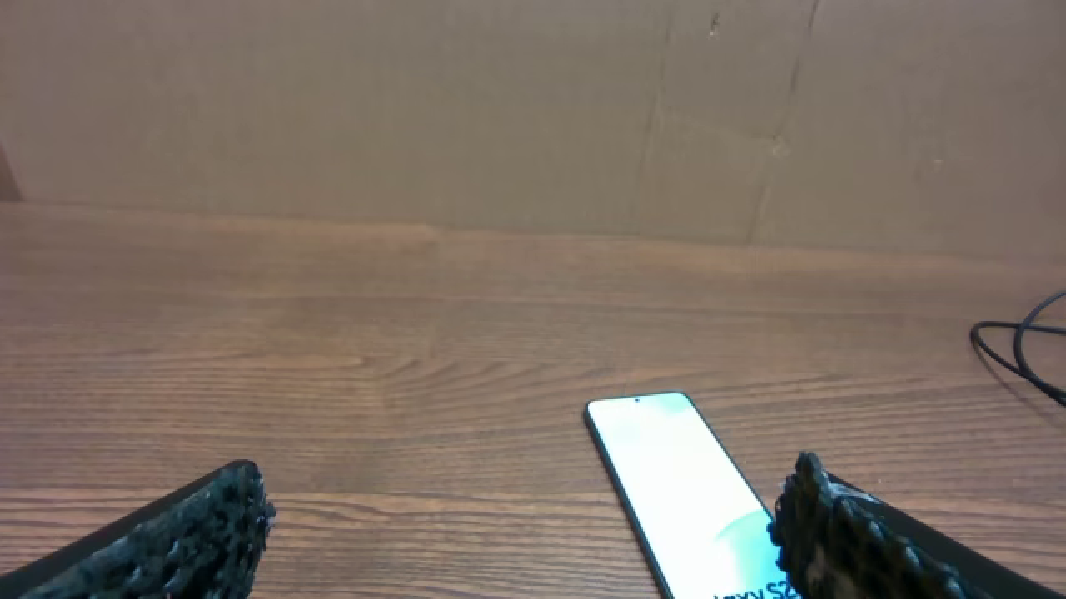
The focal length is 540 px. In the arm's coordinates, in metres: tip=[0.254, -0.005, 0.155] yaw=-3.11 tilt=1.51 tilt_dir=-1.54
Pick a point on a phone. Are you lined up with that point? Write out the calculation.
Phone: at (697, 513)
Where the gripper would land, going straight down: below the image
Error right in the image ≈ 0.107 m
Error up in the image ≈ 0.135 m
Image right, in the arm's axes = (cos(yaw), sin(yaw)) = (cos(-3.11), sin(-3.11)) = (-1.000, -0.032)
Image up, in the arm's axes = (-sin(yaw), cos(yaw)) = (0.032, -1.000)
Move = error right · image right + error up · image up = 0.107 · (-1.000, -0.032) + 0.135 · (0.032, -1.000) = (-0.103, -0.138) m
Goal = tip + move = (0.254, -0.005) + (-0.103, -0.138) = (0.151, -0.143) m
Length of the move = √((-0.103)² + (-0.138)²) = 0.172 m
Lined up (within 0.02 m)? 0.172 ≥ 0.02, so no
